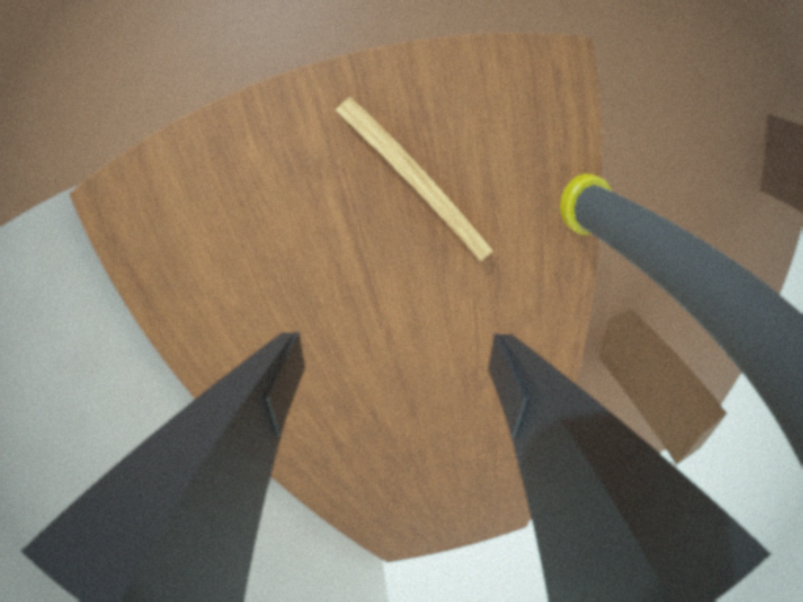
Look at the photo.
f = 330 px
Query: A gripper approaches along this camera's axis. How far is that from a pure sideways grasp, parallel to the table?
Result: 56 degrees
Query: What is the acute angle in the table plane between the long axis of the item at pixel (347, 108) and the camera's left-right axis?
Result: 47 degrees
